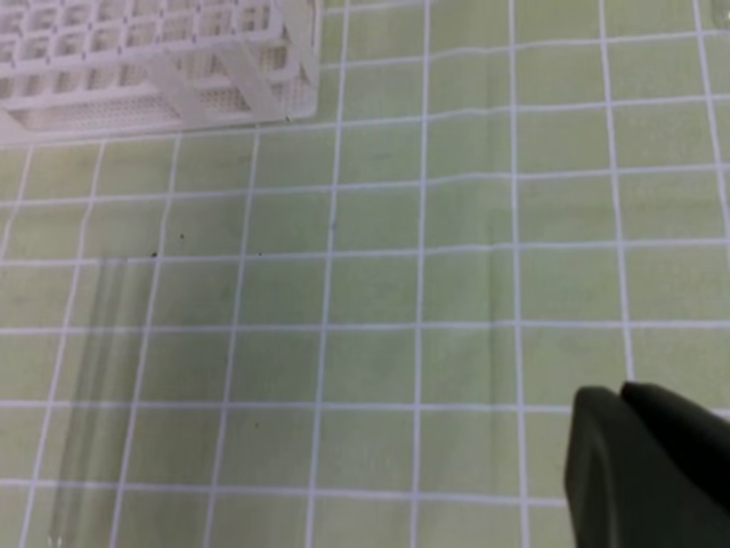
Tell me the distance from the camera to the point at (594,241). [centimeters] Around 32.9 centimeters
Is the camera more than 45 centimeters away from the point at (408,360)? Nope
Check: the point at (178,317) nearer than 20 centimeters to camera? Nope
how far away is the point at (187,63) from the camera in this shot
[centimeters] Around 35.0 centimeters
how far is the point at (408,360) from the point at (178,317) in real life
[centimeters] Around 12.2 centimeters
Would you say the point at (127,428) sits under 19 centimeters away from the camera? Nope
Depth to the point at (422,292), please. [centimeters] Around 33.8 centimeters
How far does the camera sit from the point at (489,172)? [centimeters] Around 35.2 centimeters
